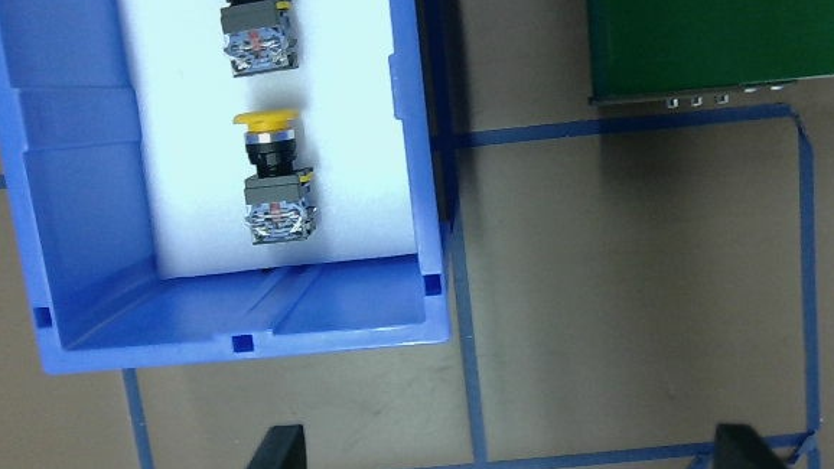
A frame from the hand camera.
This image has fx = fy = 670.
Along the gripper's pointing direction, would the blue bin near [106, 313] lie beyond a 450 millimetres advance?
No.
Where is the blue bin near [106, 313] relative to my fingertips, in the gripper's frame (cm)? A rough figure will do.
It's 21 centimetres left, 3 centimetres down and 20 centimetres forward in the gripper's frame.
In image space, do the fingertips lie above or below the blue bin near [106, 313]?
The fingertips appear below the blue bin near [106, 313] in the 2D image.
